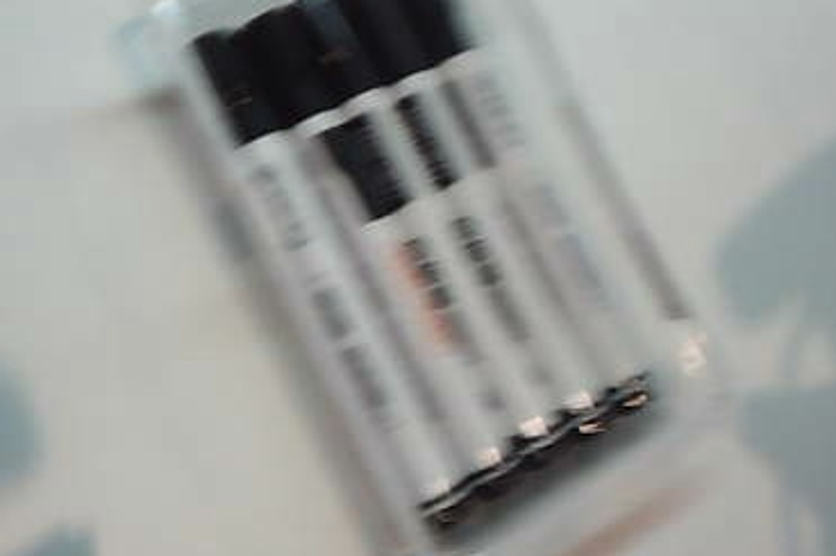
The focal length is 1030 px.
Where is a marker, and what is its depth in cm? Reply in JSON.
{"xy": [323, 291], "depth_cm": 26.4}
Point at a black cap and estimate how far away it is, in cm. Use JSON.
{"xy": [248, 110], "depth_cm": 26.6}
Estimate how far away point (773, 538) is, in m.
0.305
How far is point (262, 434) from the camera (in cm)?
26.6
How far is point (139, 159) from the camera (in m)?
0.272
